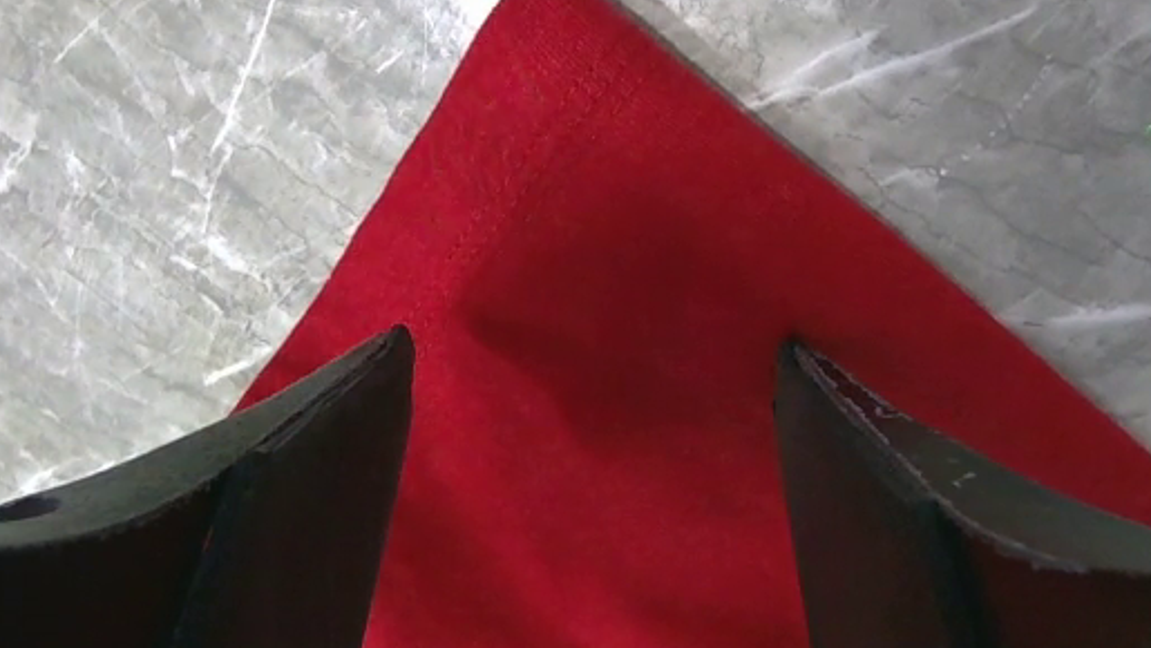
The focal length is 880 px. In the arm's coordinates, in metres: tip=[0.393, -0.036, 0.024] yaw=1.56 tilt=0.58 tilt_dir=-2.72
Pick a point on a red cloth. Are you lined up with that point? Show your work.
Red cloth: pixel (597, 249)
Going straight down, the gripper lands at: (611, 330)
Offset right in the image ≈ -0.003 m
Offset up in the image ≈ 0.016 m
Image right, in the arm's axes = (cos(yaw), sin(yaw)) = (cos(1.56), sin(1.56)) = (0.011, 1.000)
Image up, in the arm's axes = (-sin(yaw), cos(yaw)) = (-1.000, 0.011)
Move = offset right * image right + offset up * image up = -0.003 * (0.011, 1.000) + 0.016 * (-1.000, 0.011) = (-0.016, -0.003) m
Goal = tip + move = (0.393, -0.036) + (-0.016, -0.003) = (0.377, -0.039) m
Length of the move = sqrt((-0.016)^2 + (-0.003)^2) = 0.016 m
Lined up (within 0.02 m)? 0.016 < 0.02, so yes
